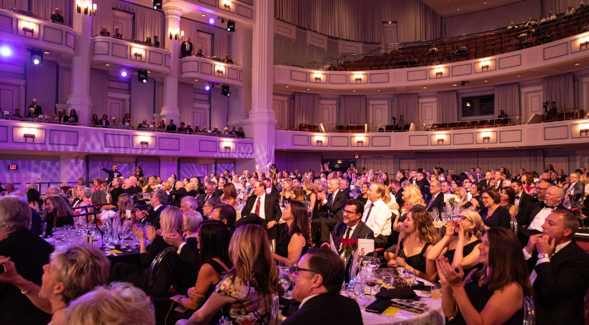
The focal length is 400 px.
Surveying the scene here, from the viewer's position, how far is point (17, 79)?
14.1 meters

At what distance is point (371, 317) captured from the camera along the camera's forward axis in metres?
2.48

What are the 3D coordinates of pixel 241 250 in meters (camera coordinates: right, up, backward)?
(-0.31, -0.52, -2.38)

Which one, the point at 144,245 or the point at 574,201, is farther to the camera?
the point at 574,201

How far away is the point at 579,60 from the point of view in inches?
571

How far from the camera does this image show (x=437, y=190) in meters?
6.73

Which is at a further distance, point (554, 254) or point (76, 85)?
point (76, 85)

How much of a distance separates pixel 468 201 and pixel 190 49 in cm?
1374

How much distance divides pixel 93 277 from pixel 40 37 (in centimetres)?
1352

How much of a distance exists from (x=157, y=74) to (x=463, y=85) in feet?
45.6

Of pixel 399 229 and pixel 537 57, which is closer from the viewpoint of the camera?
pixel 399 229

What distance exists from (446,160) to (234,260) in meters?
18.6

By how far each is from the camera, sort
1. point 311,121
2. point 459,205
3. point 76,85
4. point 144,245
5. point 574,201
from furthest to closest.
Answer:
point 311,121 → point 76,85 → point 574,201 → point 459,205 → point 144,245

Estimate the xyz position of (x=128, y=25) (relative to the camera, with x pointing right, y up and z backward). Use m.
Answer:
(-6.89, 5.67, -16.80)

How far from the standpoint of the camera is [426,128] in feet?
63.4

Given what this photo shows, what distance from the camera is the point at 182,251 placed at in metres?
3.18

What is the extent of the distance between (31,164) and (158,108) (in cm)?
543

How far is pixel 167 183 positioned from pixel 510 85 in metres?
16.0

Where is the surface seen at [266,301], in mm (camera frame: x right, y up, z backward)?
(-170, -835, -2426)

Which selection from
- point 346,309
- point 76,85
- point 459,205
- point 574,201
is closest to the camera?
point 346,309

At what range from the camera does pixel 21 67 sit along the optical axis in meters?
14.2

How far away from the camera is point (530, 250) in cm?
314

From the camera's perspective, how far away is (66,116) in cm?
1322
